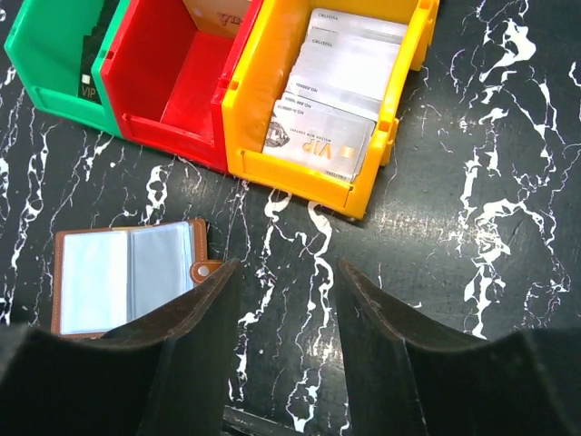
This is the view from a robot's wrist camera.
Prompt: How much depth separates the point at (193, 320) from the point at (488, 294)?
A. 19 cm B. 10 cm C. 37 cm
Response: A

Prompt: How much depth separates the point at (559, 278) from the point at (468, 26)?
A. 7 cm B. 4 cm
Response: B

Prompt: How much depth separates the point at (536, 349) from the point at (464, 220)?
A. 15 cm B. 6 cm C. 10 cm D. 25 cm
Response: D

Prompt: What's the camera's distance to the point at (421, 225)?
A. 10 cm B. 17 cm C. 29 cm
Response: C

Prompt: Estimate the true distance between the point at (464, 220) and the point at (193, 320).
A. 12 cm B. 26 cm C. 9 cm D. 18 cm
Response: B

